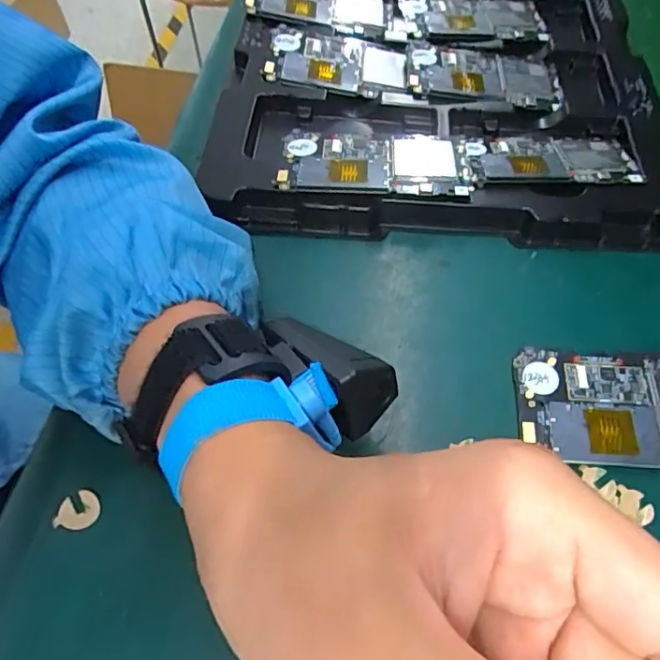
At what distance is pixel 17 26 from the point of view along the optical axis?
0.268 m

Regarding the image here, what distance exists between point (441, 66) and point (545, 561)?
395 millimetres

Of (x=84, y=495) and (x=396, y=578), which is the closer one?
(x=396, y=578)

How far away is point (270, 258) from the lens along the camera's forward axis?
34.2 cm

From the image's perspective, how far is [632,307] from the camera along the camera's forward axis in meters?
0.299

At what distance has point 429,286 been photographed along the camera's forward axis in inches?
12.85

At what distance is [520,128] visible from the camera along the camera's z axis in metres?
0.385

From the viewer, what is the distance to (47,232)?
0.254 m

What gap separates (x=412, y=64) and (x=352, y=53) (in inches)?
2.01

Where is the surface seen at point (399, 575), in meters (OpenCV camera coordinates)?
(0.016, 0.053, 0.114)

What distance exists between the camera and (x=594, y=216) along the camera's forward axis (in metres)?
0.325

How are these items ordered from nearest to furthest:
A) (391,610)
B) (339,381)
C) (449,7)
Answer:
(391,610)
(339,381)
(449,7)

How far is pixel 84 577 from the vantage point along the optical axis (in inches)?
10.05

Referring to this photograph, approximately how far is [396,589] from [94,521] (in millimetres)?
200

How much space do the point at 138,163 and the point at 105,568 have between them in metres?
0.195

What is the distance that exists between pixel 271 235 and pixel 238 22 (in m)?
0.211

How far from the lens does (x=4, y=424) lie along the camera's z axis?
42.2cm

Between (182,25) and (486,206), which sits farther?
(182,25)

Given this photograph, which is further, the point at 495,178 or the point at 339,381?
the point at 495,178

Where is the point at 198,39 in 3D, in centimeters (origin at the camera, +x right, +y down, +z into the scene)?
(-30.1, -69.4, 129.7)

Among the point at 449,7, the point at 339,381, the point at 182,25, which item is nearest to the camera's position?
the point at 339,381

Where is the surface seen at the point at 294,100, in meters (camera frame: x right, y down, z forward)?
(-0.023, -0.171, 0.397)
